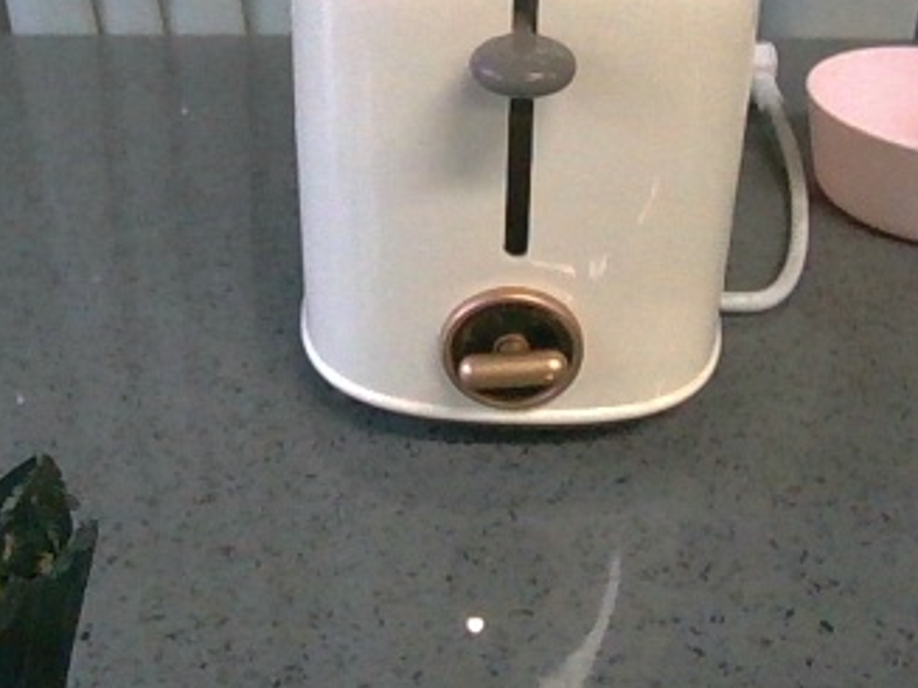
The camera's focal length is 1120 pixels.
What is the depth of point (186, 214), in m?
0.470
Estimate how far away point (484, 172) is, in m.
0.289
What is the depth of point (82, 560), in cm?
10.0
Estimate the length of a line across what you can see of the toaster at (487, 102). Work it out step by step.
Actual size ≈ 12.0 cm
Endpoints: (296, 102), (748, 102)
Apparent size = 748 - 296 = 452 px
